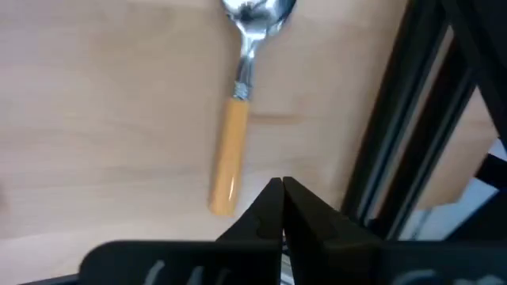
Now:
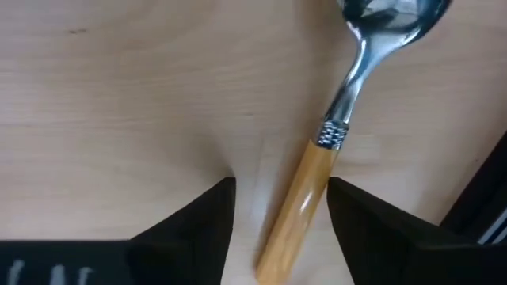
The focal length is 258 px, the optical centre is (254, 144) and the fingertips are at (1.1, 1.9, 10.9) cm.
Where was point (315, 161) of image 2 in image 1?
[234, 110]
